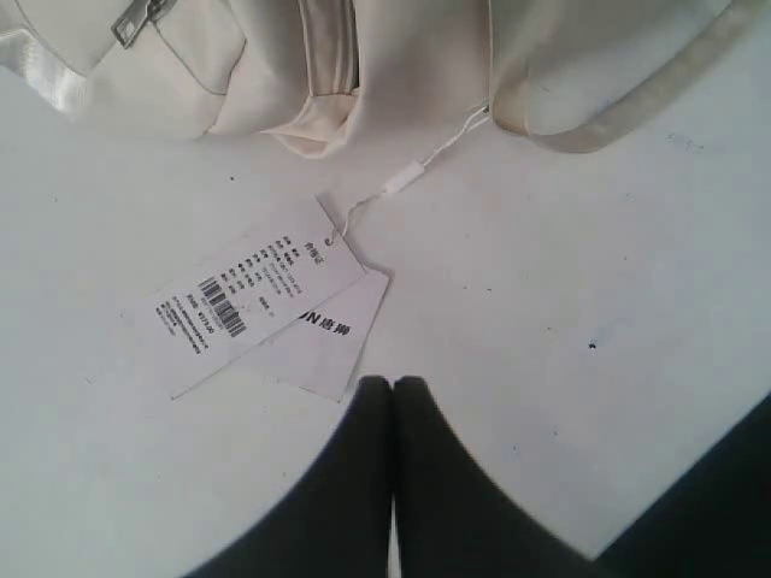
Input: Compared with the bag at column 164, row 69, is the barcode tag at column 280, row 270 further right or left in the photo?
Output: right
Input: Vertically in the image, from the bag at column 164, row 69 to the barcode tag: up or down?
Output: down
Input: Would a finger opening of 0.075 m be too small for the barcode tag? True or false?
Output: false
